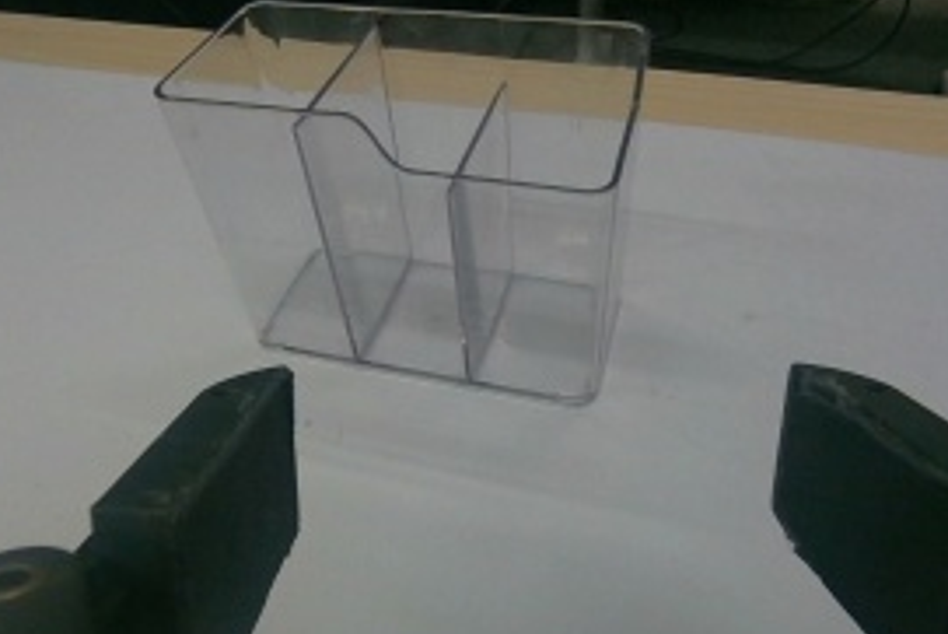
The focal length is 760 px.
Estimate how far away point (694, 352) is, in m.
0.27
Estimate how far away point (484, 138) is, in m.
0.23
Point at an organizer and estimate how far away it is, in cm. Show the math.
Pixel: (498, 134)
Endpoints: (188, 165), (622, 216)
Span in the image = sqrt((622 - 188)**2 + (216 - 165)**2) = 437 px
Physical span ~ 12.5 cm
Depth = focal length * physical span / span in the image = 760 * 12.5 / 437 = 21.7 cm
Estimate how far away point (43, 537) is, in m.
0.23
